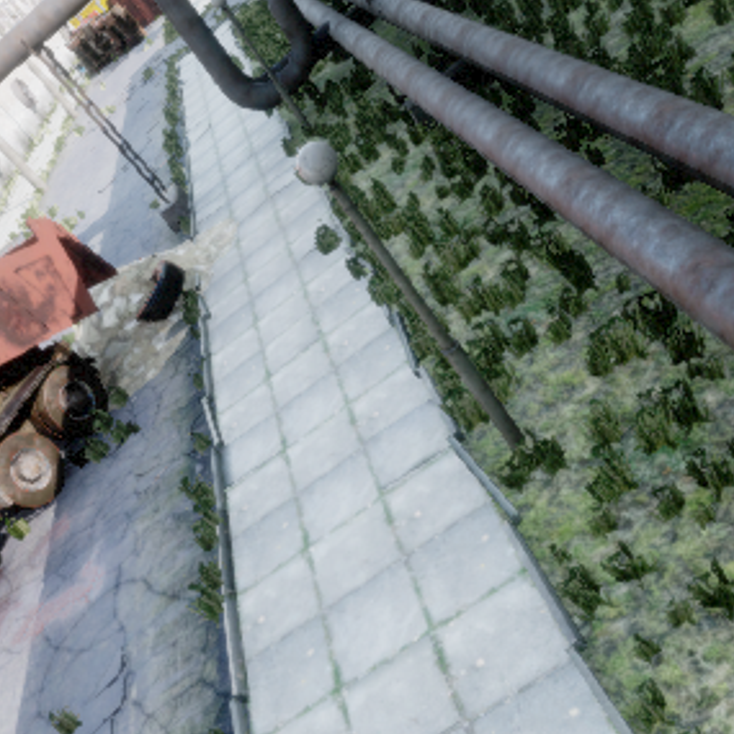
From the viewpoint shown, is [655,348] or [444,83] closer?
[655,348]

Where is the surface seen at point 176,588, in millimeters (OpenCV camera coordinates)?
(-2320, 2728, 9704)

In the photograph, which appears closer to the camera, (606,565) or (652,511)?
(606,565)

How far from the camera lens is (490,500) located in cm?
769

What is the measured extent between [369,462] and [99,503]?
5525mm

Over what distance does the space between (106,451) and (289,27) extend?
11029 millimetres

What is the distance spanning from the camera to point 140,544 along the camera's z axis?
1098cm

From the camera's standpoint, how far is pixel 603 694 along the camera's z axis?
5.46 m

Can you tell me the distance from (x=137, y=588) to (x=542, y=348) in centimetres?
581

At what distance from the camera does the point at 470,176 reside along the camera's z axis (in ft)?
43.0

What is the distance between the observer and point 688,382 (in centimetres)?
734

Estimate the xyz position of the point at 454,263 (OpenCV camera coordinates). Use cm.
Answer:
(114, -128, 1113)

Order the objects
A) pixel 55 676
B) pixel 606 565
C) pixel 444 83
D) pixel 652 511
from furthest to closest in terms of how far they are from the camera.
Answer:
pixel 444 83, pixel 55 676, pixel 652 511, pixel 606 565

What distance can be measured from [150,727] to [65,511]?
232 inches

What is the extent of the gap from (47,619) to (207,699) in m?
4.18

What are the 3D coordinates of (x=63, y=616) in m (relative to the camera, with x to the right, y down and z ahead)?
(-4.15, 3.44, 10.81)

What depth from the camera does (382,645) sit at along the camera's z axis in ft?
23.4

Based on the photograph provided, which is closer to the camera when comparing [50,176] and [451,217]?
[451,217]

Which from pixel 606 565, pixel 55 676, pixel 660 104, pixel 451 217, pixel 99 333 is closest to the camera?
pixel 606 565

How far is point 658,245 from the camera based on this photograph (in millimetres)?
6832

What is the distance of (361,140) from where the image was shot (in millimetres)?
17421

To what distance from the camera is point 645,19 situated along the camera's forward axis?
488 inches

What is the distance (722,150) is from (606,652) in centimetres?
434
